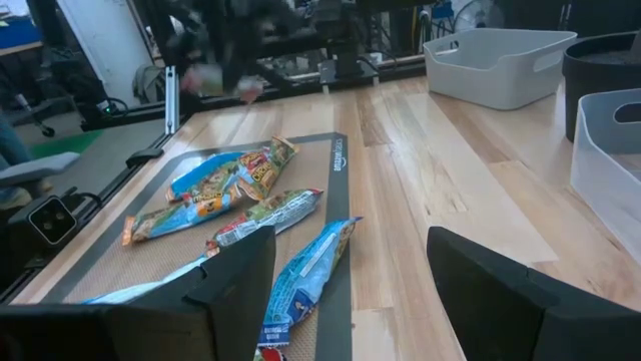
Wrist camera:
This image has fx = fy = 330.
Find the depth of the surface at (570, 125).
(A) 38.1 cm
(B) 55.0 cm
(A)
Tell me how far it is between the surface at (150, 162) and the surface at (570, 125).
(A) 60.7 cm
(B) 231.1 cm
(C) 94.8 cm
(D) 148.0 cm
(A)
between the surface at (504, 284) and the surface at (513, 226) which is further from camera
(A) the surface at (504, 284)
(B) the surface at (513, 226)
(B)
